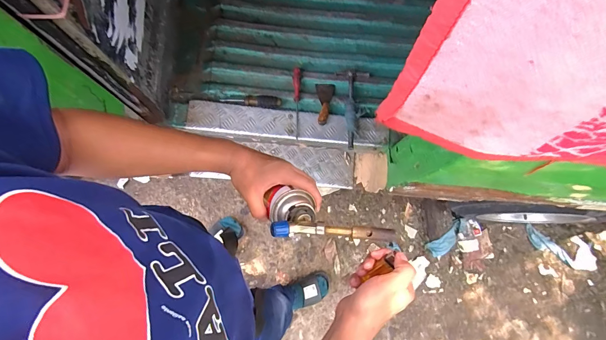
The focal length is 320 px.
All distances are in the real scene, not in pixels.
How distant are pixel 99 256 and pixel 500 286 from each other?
1518 mm

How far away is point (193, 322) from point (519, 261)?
4.739 feet

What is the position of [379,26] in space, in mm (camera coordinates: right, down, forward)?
(234, -442, 997)

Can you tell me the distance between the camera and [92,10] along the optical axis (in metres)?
0.54

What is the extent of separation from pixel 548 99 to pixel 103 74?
2.408 ft

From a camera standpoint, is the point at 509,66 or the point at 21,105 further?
the point at 509,66

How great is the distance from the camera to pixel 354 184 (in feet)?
3.83

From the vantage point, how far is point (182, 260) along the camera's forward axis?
13.26 inches

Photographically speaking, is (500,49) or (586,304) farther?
(586,304)

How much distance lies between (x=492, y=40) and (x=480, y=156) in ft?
0.78

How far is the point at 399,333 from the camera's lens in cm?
129.1

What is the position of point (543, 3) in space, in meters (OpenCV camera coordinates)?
(0.197, -0.136, 0.266)

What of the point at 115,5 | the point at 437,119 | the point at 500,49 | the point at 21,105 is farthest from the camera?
the point at 115,5

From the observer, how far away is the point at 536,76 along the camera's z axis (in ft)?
1.12

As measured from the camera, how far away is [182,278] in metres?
0.31

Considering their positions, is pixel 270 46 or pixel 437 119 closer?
pixel 437 119

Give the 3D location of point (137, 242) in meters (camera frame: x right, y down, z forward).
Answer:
(-0.149, 0.065, 0.292)

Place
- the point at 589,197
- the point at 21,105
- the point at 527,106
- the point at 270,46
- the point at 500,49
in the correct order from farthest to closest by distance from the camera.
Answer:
the point at 270,46 > the point at 589,197 > the point at 527,106 > the point at 500,49 > the point at 21,105

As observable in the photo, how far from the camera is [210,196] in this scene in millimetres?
1335

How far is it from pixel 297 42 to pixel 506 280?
1.24 meters

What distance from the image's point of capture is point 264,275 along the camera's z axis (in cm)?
128.5

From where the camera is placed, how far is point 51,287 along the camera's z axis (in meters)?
0.18

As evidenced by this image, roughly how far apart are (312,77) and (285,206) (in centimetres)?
63.4
